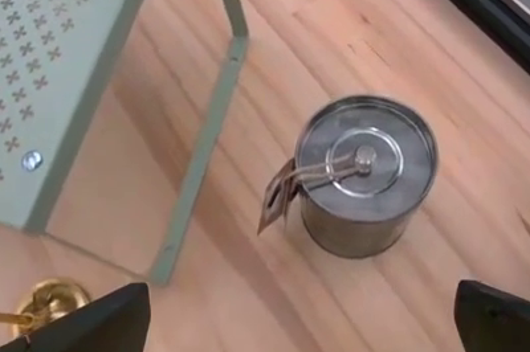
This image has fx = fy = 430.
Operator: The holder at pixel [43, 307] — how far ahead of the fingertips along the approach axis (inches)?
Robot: about 7.0 in
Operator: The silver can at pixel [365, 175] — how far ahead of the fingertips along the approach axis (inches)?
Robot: about 5.3 in
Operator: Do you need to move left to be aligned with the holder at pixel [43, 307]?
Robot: yes
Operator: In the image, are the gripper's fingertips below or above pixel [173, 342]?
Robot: above
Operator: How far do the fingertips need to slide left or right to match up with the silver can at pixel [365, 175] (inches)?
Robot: right 1.7 in
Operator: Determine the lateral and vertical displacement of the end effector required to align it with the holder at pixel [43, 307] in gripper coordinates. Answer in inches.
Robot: left 6.9 in / down 4.3 in
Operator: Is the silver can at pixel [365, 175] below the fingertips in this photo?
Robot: no
